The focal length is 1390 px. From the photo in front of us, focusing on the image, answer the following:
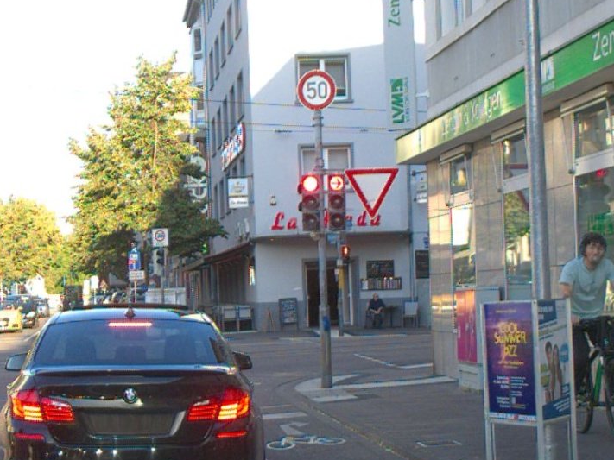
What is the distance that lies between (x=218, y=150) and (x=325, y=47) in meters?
14.9

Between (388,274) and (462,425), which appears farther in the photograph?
(388,274)

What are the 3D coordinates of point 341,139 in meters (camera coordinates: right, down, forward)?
(1.22, -3.10, 50.92)

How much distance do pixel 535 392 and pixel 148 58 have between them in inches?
1741

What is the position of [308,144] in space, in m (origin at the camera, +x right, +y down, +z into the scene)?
(0.04, -2.93, 50.71)

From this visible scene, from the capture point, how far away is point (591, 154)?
50.9ft

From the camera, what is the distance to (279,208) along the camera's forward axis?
166 feet

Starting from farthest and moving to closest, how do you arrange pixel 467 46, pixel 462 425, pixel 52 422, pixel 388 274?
pixel 388 274, pixel 467 46, pixel 462 425, pixel 52 422

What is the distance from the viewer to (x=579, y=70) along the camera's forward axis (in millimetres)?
14542

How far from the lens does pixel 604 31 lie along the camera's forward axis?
13.8m

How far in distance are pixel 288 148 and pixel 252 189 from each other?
6.16 ft

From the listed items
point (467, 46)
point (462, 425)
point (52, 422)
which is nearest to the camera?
point (52, 422)

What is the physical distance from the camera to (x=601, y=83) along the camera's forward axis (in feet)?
48.5

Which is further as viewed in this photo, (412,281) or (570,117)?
(412,281)

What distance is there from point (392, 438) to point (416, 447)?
939mm

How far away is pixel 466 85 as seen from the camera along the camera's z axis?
68.2ft

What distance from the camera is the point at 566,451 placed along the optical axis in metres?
11.8

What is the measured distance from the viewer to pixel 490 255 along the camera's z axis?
63.9ft

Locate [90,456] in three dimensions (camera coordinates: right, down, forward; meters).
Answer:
(-1.36, 1.36, 8.62)

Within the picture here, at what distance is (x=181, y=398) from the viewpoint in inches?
347

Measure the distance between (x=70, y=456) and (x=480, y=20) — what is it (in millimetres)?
12506

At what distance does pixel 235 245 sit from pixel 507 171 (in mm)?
37398

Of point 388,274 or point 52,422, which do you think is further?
point 388,274
